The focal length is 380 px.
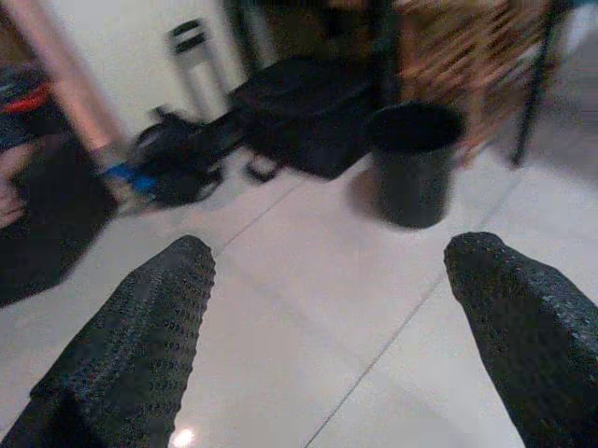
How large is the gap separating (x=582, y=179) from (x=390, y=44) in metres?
0.607

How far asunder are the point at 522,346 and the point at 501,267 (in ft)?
0.053

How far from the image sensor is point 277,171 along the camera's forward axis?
1237mm

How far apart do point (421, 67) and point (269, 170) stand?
549 millimetres

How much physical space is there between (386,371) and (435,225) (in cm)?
39.9

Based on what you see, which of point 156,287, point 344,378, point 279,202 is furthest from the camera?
point 279,202

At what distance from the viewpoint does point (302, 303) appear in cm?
88.7

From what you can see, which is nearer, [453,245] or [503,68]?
[453,245]

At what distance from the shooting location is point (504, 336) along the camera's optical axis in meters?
0.077

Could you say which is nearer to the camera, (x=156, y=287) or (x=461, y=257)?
(x=156, y=287)

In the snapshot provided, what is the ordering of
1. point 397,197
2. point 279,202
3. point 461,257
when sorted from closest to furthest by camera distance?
point 461,257 < point 397,197 < point 279,202

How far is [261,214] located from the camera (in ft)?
3.678

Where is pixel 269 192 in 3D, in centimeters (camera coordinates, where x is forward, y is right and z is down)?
(118.5, -10.0, -9.5)

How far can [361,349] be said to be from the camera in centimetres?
79.1

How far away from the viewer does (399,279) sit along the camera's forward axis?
0.883m

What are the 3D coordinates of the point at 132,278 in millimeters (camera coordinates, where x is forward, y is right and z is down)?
(76, -34, 11)

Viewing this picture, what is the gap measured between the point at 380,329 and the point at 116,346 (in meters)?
0.805

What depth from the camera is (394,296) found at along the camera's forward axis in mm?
858

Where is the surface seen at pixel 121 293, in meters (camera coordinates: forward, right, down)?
(0.072, -0.034, 0.013)

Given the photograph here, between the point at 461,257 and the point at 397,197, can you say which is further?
the point at 397,197

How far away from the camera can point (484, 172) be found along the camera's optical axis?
1.051m

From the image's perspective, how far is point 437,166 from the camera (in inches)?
33.58

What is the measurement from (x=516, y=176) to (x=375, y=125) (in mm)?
413
